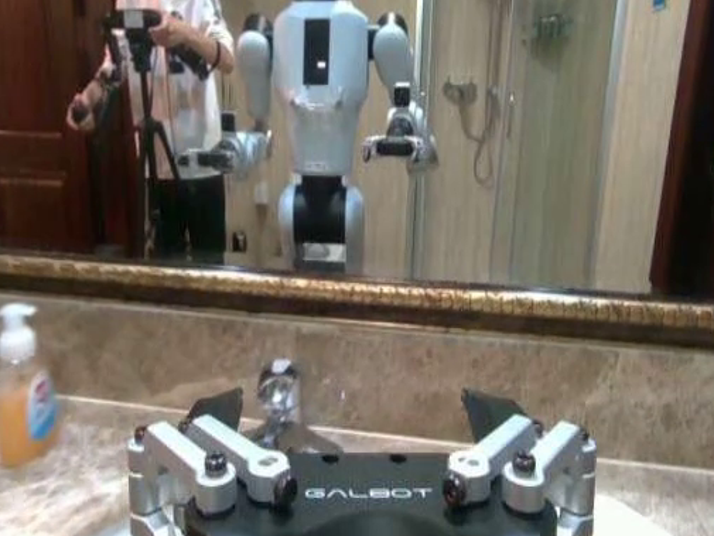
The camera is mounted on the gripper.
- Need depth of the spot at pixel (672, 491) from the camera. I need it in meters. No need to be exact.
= 0.6
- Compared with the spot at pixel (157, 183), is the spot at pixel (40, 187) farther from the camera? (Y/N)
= Y
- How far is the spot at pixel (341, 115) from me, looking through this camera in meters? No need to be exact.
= 1.3
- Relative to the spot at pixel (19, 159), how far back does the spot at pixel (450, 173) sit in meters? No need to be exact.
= 1.0
